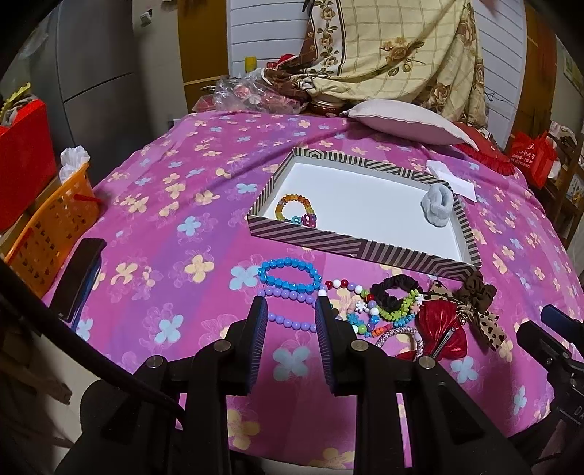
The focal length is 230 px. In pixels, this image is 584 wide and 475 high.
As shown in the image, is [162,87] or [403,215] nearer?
[403,215]

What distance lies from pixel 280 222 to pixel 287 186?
0.453 ft

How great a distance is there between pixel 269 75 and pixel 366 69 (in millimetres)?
444

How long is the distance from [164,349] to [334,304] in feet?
0.646

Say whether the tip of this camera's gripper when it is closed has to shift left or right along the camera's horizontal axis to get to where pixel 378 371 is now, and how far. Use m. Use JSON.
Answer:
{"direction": "right", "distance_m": 0.029}

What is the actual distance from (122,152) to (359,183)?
1354mm

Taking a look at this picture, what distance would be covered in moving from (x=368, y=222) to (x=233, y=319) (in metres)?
0.237

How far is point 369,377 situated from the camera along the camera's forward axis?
0.193 feet

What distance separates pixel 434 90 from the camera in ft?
2.296

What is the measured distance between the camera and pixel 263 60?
916 millimetres

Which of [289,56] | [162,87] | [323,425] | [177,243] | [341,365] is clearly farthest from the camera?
[162,87]

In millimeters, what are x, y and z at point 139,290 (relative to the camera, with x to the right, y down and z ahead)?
(-201, 60, 241)

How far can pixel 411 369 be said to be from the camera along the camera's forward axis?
6.6 centimetres

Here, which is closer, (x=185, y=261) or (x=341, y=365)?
(x=341, y=365)

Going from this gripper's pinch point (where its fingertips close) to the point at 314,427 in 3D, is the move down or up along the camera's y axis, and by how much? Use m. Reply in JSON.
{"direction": "down", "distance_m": 0.128}

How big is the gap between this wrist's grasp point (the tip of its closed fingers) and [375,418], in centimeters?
9.1

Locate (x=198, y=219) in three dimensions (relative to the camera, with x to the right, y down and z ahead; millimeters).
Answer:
(-148, -41, 332)

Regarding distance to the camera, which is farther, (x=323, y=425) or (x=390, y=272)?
(x=390, y=272)

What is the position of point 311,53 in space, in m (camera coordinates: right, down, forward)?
(0.090, -0.888, 0.755)

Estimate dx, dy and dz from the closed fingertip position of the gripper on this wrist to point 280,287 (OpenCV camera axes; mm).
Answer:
(-14, 13, 121)

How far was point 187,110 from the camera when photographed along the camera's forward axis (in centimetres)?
119.7

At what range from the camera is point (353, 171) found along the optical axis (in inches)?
16.83

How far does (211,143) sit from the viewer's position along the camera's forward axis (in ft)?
1.806

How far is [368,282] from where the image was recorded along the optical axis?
0.852 feet

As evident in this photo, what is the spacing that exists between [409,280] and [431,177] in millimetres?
267

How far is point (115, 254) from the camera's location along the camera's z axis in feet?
0.914

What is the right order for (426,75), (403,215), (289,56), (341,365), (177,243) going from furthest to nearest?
(289,56) > (426,75) > (403,215) > (177,243) > (341,365)
